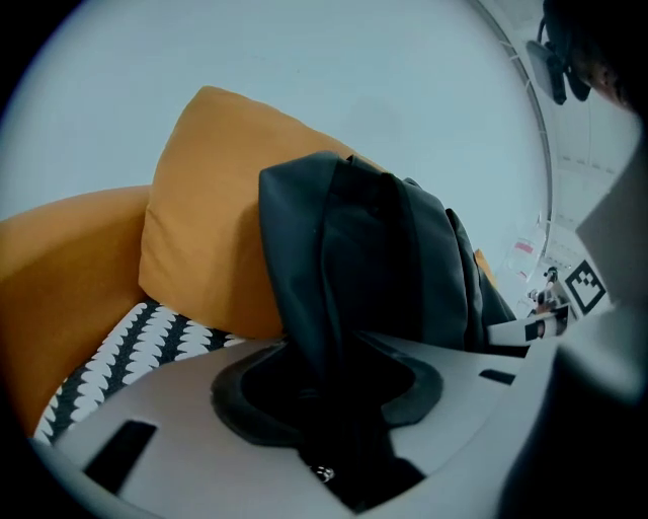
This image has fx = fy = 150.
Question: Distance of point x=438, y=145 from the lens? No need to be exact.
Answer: Around 0.52 meters

